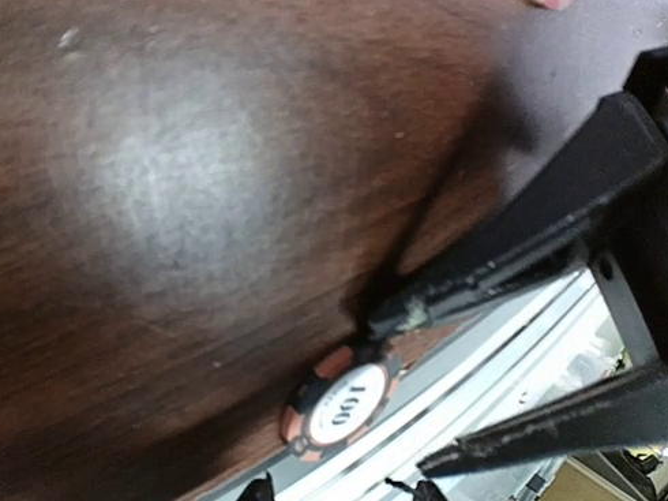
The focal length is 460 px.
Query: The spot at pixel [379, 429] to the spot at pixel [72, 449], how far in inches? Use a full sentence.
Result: The spot at pixel [379, 429] and the spot at pixel [72, 449] are 4 inches apart.
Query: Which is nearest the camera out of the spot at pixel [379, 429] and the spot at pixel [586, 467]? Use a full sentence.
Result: Comparing how far the spot at pixel [379, 429] and the spot at pixel [586, 467] are from the camera, the nearer is the spot at pixel [379, 429].
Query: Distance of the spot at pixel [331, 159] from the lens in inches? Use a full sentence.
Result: The spot at pixel [331, 159] lies at roughly 3 inches from the camera.
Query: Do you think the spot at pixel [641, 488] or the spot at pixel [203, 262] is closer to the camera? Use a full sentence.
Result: The nearer to the camera, of the spot at pixel [641, 488] and the spot at pixel [203, 262], is the spot at pixel [203, 262].
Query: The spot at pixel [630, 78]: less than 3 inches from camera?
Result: No.
